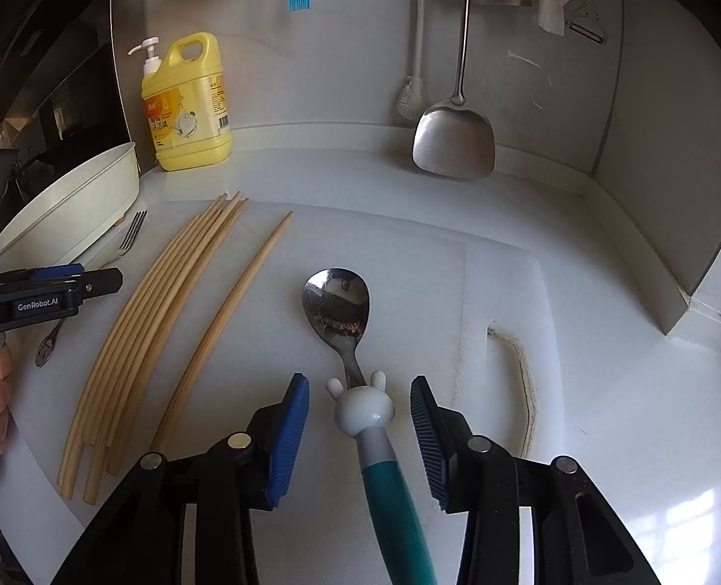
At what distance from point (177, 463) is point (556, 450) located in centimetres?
15.1

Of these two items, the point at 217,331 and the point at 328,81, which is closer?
the point at 217,331

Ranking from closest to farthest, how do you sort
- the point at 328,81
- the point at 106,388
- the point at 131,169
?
the point at 106,388, the point at 131,169, the point at 328,81

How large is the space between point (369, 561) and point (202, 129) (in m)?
0.491

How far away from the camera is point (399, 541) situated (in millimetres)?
64

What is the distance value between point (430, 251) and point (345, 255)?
5.8cm

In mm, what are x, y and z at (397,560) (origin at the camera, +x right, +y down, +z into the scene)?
(11, 74, 59)

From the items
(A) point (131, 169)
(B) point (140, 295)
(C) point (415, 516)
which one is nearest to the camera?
(C) point (415, 516)

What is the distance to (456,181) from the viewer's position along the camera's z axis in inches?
12.67

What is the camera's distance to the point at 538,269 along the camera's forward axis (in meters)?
0.196

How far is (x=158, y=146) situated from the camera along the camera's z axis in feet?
1.192

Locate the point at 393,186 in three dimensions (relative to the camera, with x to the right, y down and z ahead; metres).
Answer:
(0.034, -0.111, 0.302)

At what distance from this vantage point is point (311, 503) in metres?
0.092

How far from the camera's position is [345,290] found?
15.4cm

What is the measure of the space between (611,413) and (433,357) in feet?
0.390

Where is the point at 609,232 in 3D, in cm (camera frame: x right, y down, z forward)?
(30.6, -8.2, 27.4)

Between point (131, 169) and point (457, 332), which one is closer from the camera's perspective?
point (457, 332)

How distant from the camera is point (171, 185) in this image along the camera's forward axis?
1.147ft

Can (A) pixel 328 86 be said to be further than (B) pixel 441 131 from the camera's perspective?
Yes

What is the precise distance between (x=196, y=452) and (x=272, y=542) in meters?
0.050

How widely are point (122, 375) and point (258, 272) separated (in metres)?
0.106

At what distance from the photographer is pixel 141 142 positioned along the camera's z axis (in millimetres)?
398

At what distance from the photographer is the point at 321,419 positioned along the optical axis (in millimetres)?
118
